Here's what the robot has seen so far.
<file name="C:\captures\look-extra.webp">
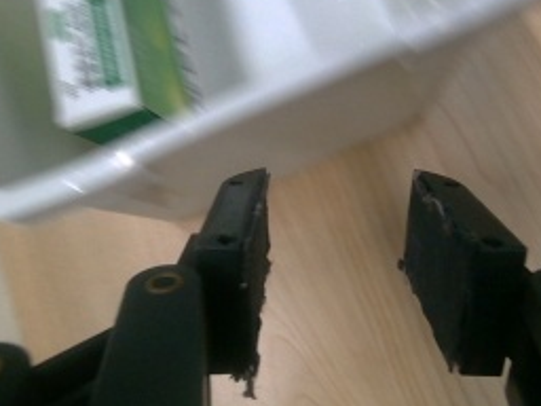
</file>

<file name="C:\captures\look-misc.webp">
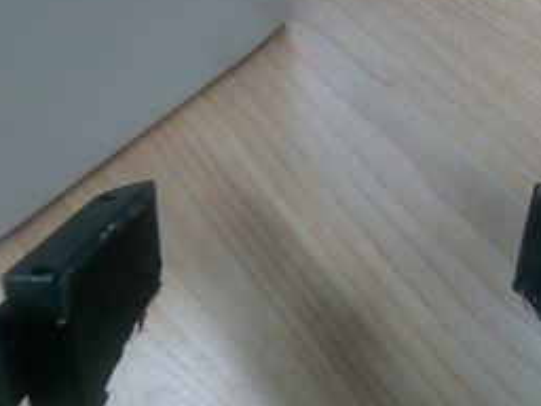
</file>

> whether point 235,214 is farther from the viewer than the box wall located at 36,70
Yes.
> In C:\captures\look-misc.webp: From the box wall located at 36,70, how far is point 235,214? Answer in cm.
It comes to 7.4 cm.
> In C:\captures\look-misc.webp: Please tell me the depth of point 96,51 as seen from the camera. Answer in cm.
The depth is 12.6 cm.
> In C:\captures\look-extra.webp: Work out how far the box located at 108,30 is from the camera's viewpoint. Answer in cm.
I'd estimate 15.4 cm.
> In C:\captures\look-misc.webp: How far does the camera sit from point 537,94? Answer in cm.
I'd say 16.1 cm.
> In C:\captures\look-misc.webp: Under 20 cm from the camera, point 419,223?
Yes.
